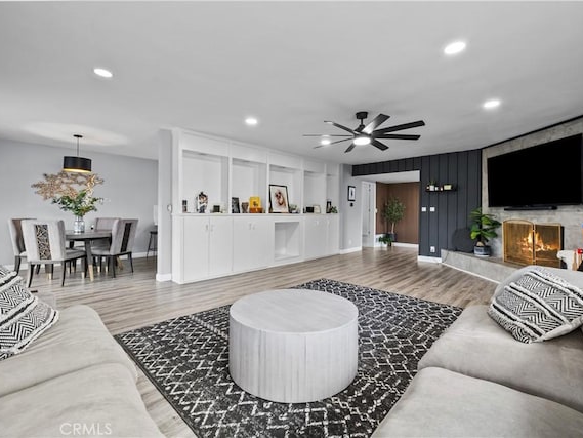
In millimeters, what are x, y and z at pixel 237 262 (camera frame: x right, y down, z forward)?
(-976, 782, 5349)

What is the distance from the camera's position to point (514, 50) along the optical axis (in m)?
2.28

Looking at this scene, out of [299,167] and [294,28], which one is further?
[299,167]

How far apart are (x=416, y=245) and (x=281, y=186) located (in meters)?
5.34

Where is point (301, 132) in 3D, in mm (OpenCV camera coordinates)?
(173, -1397, 4767)

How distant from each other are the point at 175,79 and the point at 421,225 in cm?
604

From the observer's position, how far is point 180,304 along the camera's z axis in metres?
3.57

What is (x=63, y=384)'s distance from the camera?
1143mm

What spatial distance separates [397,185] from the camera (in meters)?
10.2

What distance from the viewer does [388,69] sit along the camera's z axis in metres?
2.61

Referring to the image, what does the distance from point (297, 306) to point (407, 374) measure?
89 cm

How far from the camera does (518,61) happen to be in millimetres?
2442

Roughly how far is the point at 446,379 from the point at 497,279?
445 centimetres

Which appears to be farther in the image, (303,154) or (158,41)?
(303,154)

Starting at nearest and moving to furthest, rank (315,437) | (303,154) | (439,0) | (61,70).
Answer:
(315,437) → (439,0) → (61,70) → (303,154)

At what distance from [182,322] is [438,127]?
171 inches

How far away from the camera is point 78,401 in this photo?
1.03 metres

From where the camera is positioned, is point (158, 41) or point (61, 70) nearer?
point (158, 41)

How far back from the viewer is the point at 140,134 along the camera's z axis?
5.05 metres

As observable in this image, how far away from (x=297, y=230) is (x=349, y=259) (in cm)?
146

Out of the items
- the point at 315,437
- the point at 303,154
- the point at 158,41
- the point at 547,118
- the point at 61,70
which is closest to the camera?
the point at 315,437

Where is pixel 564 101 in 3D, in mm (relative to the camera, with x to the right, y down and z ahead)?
(3177, -1371, 3332)

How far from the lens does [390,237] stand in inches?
373
